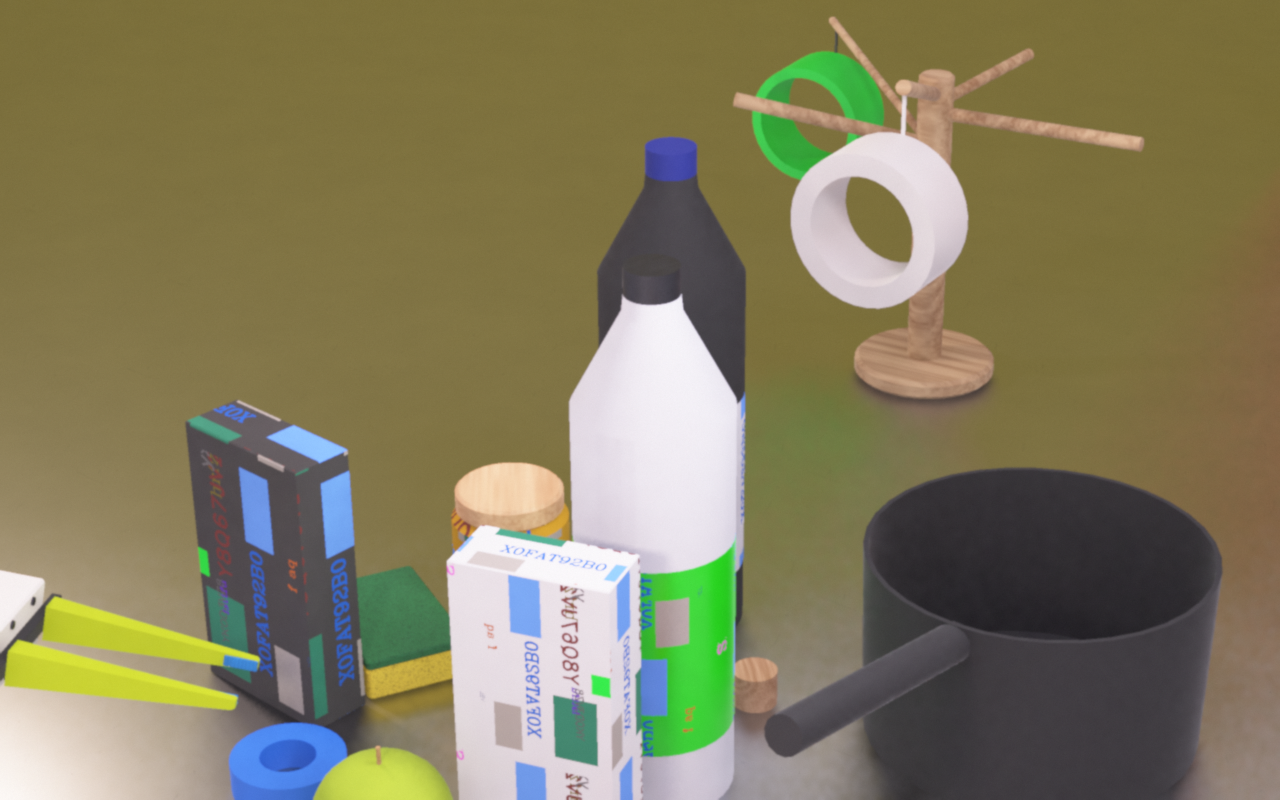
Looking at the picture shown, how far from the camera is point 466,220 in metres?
2.131

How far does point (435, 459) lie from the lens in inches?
67.75

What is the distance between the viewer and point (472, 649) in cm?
123.9

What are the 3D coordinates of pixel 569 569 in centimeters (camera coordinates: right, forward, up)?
(-3.5, 121.2, -8.5)

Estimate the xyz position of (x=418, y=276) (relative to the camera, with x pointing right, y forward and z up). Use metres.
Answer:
(-0.185, 2.019, 0.103)

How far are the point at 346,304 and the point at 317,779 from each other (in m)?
0.697

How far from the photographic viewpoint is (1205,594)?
1.380m

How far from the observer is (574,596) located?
120.1cm

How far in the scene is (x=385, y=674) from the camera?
143.7 centimetres

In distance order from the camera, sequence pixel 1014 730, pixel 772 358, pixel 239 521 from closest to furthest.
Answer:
pixel 1014 730
pixel 239 521
pixel 772 358

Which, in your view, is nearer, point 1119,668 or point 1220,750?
point 1119,668

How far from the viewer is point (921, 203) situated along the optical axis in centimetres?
154.3

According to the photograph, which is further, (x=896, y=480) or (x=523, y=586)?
(x=896, y=480)

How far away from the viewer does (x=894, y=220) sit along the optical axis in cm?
212.1

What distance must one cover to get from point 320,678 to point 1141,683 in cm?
46.5

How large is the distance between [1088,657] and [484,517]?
0.376 meters

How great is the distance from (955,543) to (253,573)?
1.376 ft
